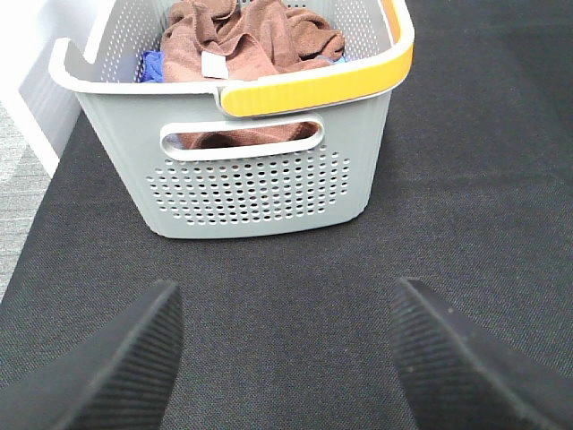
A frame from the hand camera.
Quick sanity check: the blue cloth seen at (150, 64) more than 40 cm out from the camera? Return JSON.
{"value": true}
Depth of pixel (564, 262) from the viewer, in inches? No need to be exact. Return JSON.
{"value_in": 16}
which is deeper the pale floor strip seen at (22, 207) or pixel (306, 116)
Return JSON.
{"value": "pale floor strip seen at (22, 207)"}
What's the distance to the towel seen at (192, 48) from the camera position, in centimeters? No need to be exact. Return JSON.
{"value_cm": 48}
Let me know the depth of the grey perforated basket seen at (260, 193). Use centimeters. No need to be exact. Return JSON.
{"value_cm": 38}
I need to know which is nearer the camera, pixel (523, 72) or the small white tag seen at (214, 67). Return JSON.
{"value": "small white tag seen at (214, 67)"}
